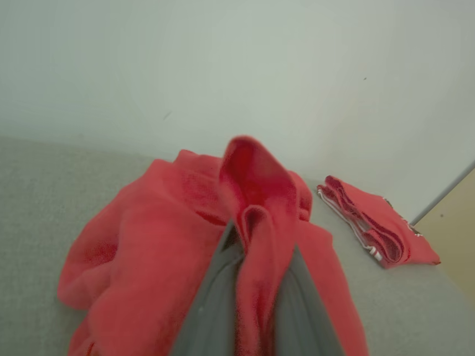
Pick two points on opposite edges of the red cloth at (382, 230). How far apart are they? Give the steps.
True size ~ 19.0 cm
Endpoints: (328, 176), (415, 263)
Size in the image = sqrt((415 - 328)**2 + (263 - 176)**2) = 123 px
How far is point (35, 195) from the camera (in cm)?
20.9
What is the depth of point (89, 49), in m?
0.353
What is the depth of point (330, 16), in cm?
45.6
